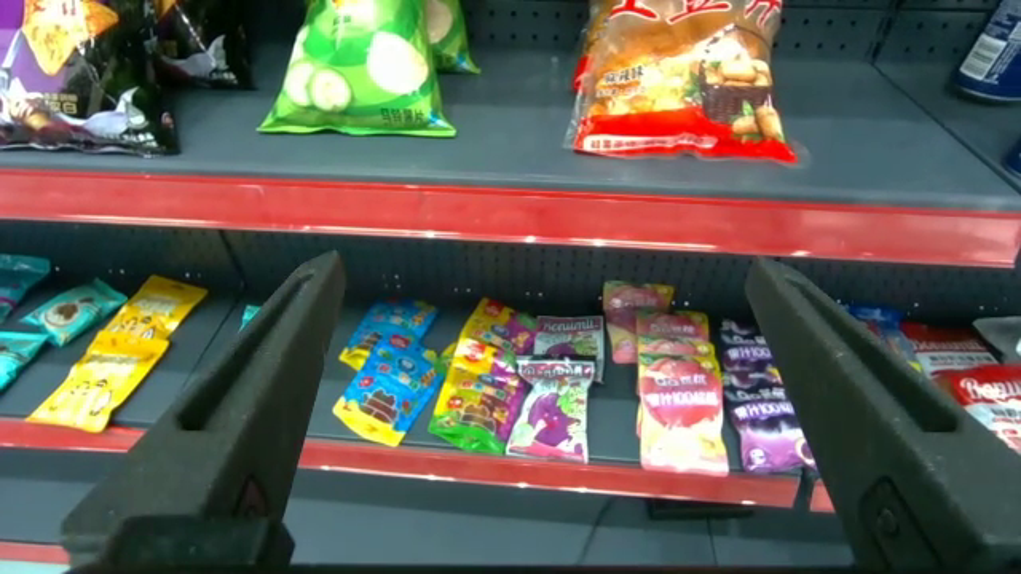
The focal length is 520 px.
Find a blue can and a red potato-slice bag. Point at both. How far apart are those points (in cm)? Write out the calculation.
Blue can: pixel (986, 77), depth ~ 48.6 cm
Red potato-slice bag: pixel (675, 77), depth ~ 40.8 cm
Gap across the image ~ 31.5 cm
Depth gap = 48.6 - 40.8 = 7.8 cm
Total distance = sqrt(gap across the image**2 + depth gap**2) = sqrt(31.5**2 + 7.8**2) = 32.5 cm
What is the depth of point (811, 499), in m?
0.67
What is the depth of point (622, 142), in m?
0.42
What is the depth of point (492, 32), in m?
0.59
